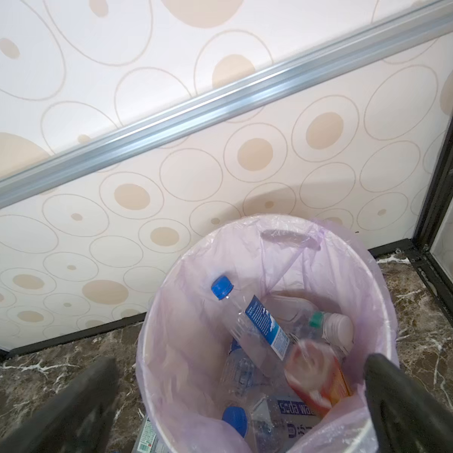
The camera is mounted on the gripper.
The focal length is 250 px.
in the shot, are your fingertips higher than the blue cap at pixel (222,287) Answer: no
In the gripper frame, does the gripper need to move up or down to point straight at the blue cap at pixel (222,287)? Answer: down
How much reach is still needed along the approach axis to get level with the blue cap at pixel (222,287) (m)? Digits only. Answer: 0.248
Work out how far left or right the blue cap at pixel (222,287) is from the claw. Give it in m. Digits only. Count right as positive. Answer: -0.024
